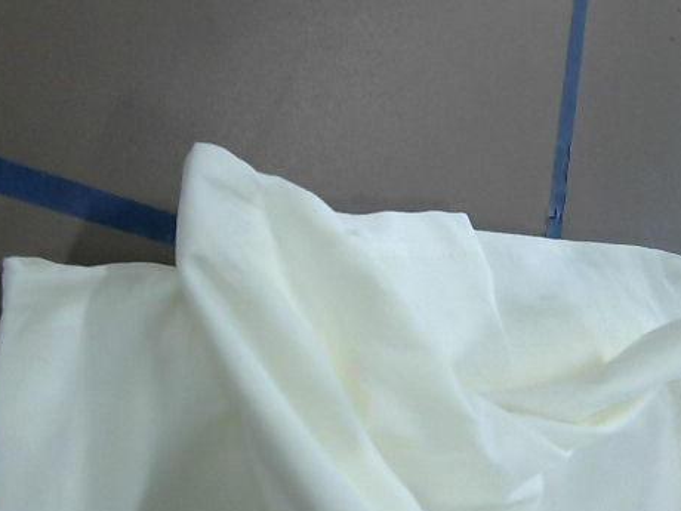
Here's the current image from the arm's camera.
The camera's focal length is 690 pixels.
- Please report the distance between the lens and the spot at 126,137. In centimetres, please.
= 20.8
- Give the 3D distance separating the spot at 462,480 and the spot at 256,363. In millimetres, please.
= 94
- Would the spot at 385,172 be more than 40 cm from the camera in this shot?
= No.
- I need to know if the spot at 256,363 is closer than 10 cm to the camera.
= No.
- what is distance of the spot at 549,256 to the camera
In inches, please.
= 11.6
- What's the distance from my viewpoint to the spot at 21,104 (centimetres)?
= 19.3
